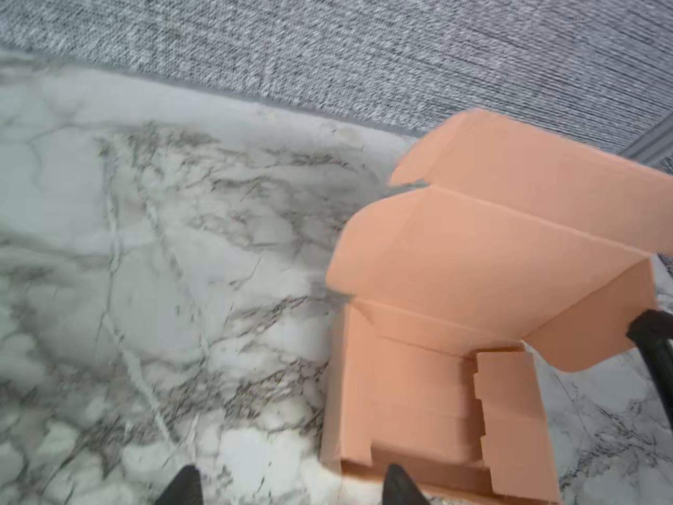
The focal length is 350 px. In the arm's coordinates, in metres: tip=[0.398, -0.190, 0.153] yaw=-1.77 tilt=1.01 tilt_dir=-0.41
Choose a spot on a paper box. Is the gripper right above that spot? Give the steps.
Paper box: pixel (490, 261)
Going straight down, the gripper lands at: (207, 492)
Error right in the picture ≈ 0.147 m
Error up in the picture ≈ 0.119 m
Picture right, in the arm's axes = (cos(yaw), sin(yaw)) = (cos(-1.77), sin(-1.77)) = (-0.198, -0.980)
Picture up, in the arm's axes = (-sin(yaw), cos(yaw)) = (0.980, -0.198)
Move = error right × picture right + error up × picture up = 0.147 × (-0.198, -0.980) + 0.119 × (0.980, -0.198) = (0.088, -0.168) m
Goal = tip + move = (0.398, -0.190) + (0.088, -0.168) = (0.486, -0.358) m
Length of the move = √(0.088² + (-0.168)²) = 0.190 m
Lined up (within 0.02 m)? 0.190 ≥ 0.02, so no
